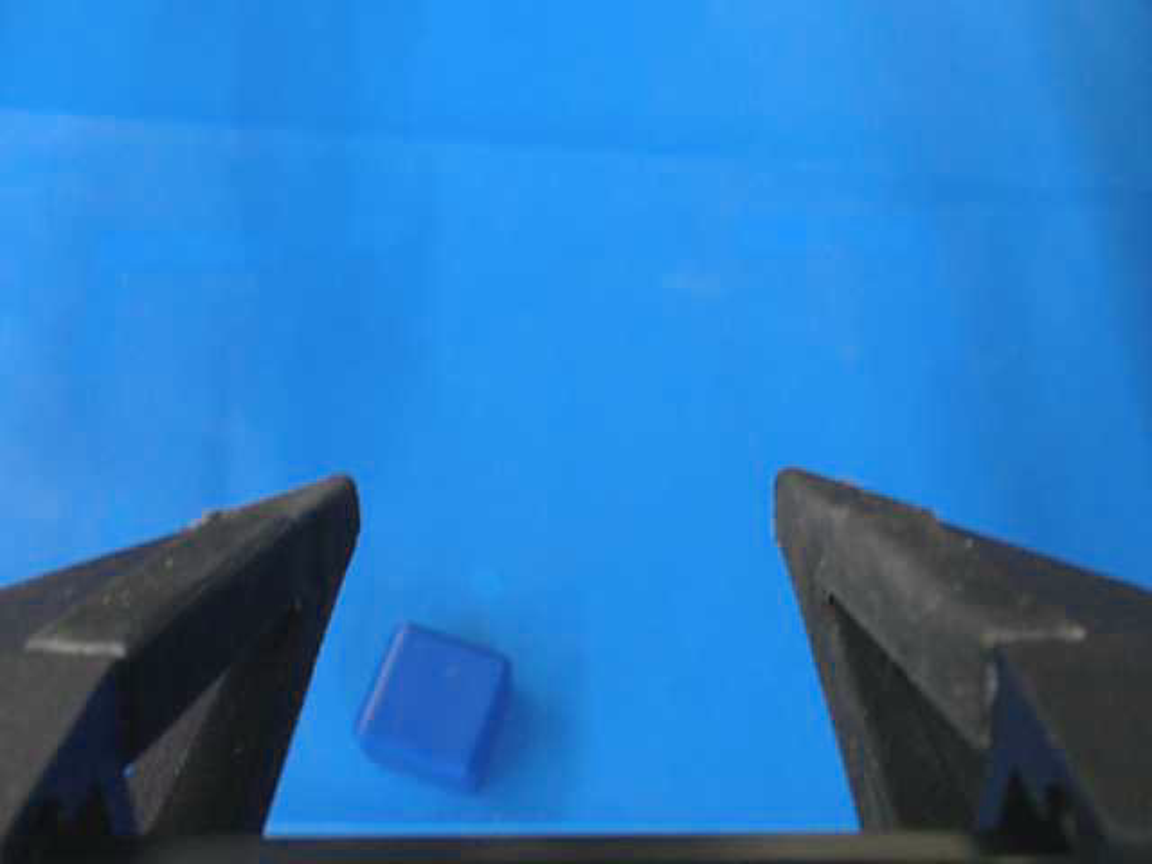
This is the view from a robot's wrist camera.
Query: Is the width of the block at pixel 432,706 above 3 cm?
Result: Yes.
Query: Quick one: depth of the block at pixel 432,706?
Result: 37.1 cm.
